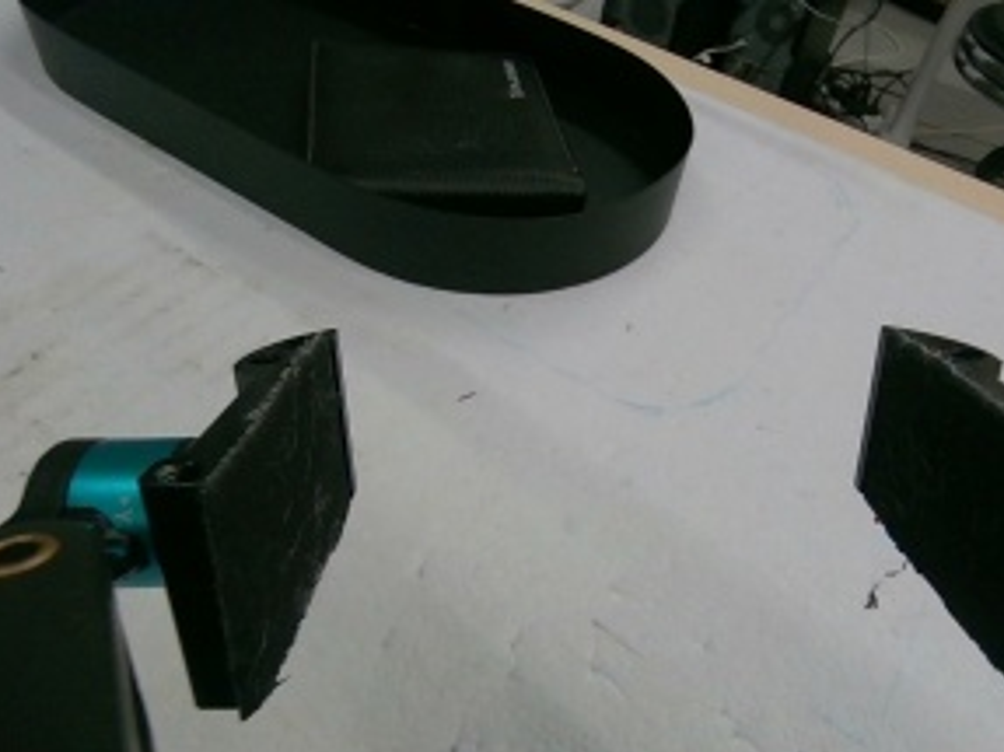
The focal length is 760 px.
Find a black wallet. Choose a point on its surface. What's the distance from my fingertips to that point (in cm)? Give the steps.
Where the fingertips would meet: at (605, 463), depth ≈ 11.2 cm
Black wallet: at (435, 127), depth ≈ 28.5 cm
Forward = object depth - fingertip depth = 28.5 - 11.2 = 17.3 cm
Right of the fingertips ≈ -5.0 cm
Down from the fingertips ≈ -11.6 cm
Total distance = sqrt(forward^2 + right^2 + down^2) = sqrt(17.3^2 + (-5.0)^2 + (-11.6)^2) = 21.4 cm
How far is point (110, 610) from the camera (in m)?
0.061
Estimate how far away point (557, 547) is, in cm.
18.9
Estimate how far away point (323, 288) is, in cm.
24.2
